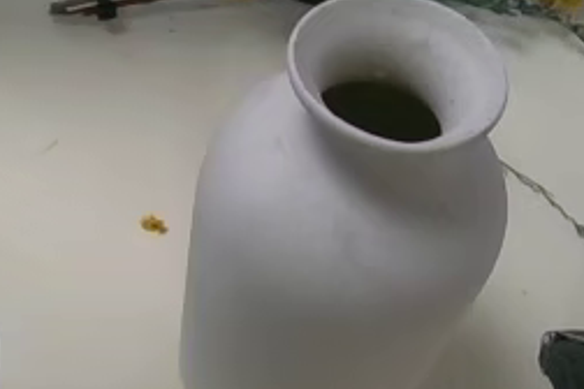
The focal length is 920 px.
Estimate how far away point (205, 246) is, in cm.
22.9
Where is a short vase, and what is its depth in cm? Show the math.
Location: (358, 267)
Edges: (208, 147), (466, 307)
Size in pixels = √((466 − 208)² + (307 − 147)²) = 304 px
Real size ≈ 7.1 cm
Depth = focal length × real size ÷ size in pixels = 920 × 7.1 ÷ 304 = 21.5 cm
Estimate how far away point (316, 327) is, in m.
0.21
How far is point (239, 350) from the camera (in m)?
0.24
